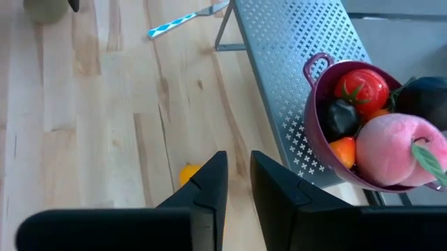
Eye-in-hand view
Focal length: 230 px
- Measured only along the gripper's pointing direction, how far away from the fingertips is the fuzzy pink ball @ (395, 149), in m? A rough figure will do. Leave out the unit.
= 0.08
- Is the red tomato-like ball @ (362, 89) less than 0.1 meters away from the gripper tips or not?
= No
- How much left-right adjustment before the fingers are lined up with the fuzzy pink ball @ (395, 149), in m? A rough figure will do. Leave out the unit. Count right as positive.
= 0.14
